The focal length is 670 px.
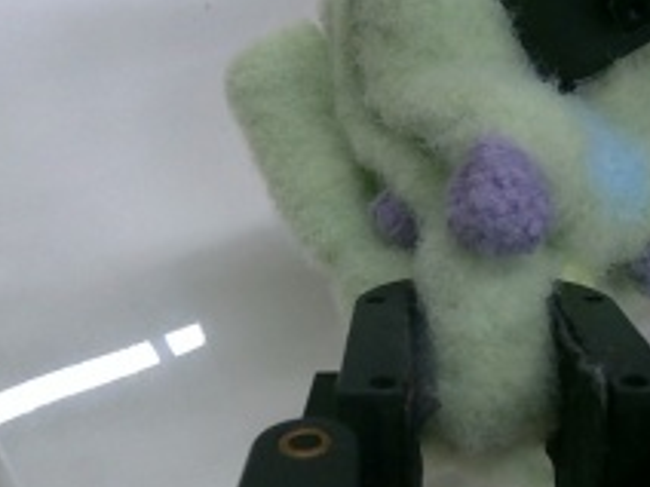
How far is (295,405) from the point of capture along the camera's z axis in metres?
0.18

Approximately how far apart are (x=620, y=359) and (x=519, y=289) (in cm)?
1.9

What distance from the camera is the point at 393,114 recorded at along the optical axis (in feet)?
0.30

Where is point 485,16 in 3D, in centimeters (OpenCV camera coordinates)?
(2.3, -3.2, 9.5)

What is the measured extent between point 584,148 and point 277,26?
0.490 feet

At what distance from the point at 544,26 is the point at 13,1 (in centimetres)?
17.0

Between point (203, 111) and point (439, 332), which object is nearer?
point (439, 332)

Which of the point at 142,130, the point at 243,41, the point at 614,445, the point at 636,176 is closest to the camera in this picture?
the point at 614,445

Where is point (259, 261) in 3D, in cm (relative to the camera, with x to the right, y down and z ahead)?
(-1.8, 0.6, 19.5)

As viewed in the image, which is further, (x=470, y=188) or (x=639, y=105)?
(x=639, y=105)

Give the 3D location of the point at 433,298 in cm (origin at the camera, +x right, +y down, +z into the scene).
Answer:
(1.5, 0.8, 9.0)

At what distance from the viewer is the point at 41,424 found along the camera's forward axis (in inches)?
6.49

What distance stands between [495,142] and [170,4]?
0.17m

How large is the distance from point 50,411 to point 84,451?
0.041 feet

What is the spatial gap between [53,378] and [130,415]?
0.065ft

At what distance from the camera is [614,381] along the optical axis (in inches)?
2.69

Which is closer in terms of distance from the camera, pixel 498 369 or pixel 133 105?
pixel 498 369

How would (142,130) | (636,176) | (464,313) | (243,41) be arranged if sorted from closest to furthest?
(464,313) < (636,176) < (142,130) < (243,41)

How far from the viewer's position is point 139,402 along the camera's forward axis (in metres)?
0.17

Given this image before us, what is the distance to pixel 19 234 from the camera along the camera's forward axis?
183 millimetres

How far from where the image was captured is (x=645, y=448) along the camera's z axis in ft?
0.22

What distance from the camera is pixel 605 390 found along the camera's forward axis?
6.9 centimetres

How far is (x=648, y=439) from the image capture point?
6.6 cm
